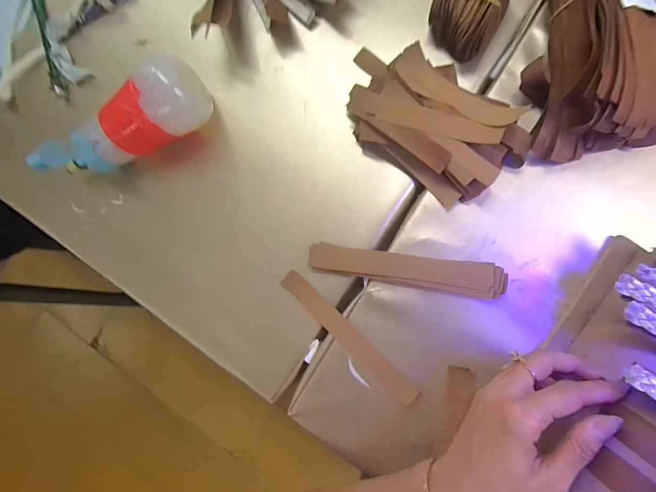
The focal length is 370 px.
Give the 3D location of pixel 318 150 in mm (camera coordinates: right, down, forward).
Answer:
(-7, -95, 373)

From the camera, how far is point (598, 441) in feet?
0.681

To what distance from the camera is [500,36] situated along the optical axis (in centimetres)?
33.5

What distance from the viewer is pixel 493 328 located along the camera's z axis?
315 mm

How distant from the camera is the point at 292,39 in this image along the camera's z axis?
14.83 inches

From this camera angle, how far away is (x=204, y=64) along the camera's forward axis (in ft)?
1.270

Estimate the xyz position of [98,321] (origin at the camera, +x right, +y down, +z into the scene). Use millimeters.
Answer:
(-650, 216, 1145)

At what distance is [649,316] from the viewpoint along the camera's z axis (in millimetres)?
209

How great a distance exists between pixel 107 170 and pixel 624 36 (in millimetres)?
459

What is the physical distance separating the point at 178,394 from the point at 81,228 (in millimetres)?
986

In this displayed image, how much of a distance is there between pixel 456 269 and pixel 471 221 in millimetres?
47

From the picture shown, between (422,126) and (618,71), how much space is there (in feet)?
0.470

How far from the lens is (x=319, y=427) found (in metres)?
0.344

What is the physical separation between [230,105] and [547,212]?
32.2cm

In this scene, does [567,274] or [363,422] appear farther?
[363,422]

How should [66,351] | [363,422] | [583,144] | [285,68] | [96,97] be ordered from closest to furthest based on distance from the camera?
[583,144] < [363,422] < [285,68] < [96,97] < [66,351]

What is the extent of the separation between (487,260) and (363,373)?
0.154 m

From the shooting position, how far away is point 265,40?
38.3 centimetres

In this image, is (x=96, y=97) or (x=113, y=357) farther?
(x=113, y=357)

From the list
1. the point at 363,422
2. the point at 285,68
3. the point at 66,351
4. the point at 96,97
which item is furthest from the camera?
the point at 66,351

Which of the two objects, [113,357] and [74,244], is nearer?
[74,244]

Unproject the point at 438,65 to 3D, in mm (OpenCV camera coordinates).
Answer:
(106, -171, 342)

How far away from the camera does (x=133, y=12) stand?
413 mm
